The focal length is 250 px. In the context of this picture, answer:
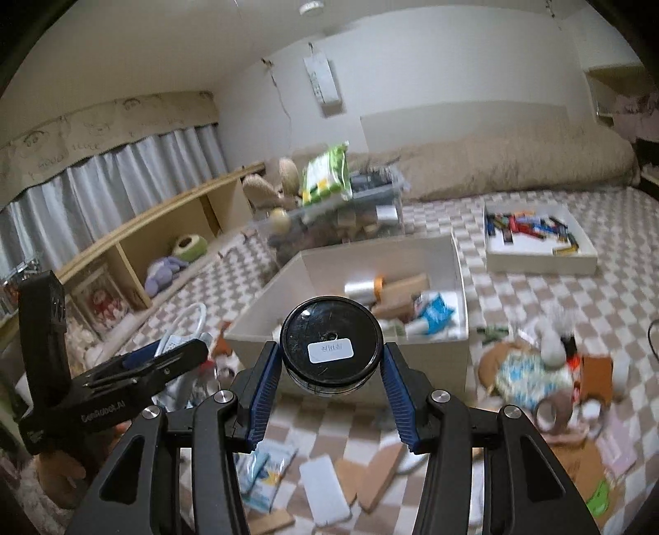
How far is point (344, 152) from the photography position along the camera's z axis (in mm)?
541

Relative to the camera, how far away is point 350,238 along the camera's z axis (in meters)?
0.575

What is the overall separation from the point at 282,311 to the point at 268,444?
0.788ft

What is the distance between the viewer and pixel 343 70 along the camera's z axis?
0.941 metres

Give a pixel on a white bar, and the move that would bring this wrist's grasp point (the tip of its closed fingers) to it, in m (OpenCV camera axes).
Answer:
[325, 485], offset (-0.008, 0.176, 0.075)

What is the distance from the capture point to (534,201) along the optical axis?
641 mm

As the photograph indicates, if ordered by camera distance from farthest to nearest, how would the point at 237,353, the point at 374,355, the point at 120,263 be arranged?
the point at 120,263, the point at 237,353, the point at 374,355

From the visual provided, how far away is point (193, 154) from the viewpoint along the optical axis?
113.9 centimetres

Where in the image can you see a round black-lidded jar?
[329, 333]

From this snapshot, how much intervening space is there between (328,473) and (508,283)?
441 millimetres

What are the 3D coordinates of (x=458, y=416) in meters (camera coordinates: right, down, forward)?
(0.040, 0.042, 0.065)

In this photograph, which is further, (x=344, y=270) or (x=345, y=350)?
(x=344, y=270)

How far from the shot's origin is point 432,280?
0.451 metres

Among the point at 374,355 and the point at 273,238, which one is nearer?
the point at 374,355

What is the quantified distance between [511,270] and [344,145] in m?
0.467

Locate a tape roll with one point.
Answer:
(552,411)

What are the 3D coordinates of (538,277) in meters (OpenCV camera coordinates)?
(0.413, -0.012, 0.384)

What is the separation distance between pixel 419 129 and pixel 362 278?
977 millimetres

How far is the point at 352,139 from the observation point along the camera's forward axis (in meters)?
1.162

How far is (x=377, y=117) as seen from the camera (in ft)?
3.460
